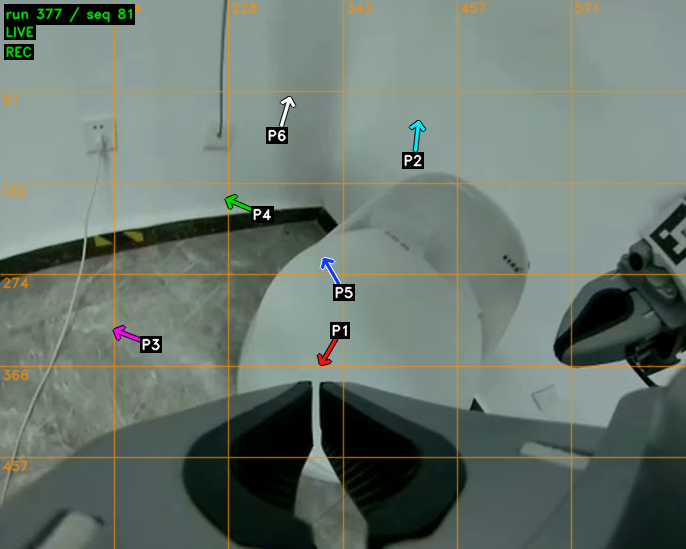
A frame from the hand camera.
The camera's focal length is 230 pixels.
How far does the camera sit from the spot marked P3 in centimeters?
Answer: about 45.3cm
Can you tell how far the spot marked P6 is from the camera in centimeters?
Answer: about 62.3cm
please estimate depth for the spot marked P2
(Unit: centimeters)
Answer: about 74.5cm
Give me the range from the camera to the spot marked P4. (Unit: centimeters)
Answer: about 78.5cm
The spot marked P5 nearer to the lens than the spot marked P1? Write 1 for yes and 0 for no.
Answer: 0
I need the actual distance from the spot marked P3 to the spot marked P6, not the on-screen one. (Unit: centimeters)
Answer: about 90.4cm
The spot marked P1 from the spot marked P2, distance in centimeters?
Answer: about 88.4cm
